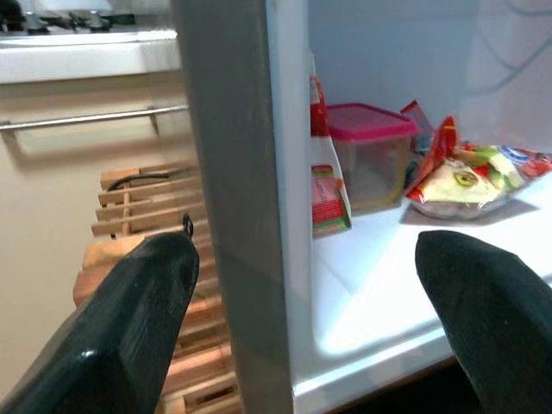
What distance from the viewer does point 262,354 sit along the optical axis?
0.137 meters

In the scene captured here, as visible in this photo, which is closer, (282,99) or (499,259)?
(499,259)

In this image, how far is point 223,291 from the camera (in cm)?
11.9

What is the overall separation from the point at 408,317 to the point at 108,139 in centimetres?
44.7

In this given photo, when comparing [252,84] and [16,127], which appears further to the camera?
[16,127]

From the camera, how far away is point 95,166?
1.587ft

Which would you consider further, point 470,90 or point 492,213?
point 470,90

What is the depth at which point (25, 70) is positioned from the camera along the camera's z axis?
0.403 metres

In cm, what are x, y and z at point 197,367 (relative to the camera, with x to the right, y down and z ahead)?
(-4.9, 9.3, 20.3)

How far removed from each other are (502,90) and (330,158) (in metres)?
0.285

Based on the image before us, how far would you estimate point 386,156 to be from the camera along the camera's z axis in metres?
0.241

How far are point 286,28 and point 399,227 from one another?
195mm

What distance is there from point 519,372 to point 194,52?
98 millimetres

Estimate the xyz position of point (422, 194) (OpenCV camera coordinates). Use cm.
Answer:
(9.7, -1.0, 24.0)

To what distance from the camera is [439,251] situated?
90mm

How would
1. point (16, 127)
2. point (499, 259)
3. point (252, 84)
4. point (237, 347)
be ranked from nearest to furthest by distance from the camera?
point (499, 259) → point (252, 84) → point (237, 347) → point (16, 127)

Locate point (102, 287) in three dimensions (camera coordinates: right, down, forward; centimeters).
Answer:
(-3.5, 1.5, 6.7)

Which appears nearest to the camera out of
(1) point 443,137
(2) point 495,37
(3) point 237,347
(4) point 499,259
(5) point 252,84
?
(4) point 499,259

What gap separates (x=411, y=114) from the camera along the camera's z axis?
0.301 m

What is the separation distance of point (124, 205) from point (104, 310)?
1.185 ft

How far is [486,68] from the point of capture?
1.186 ft

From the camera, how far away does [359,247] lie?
0.766 ft

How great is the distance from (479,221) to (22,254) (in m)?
0.580
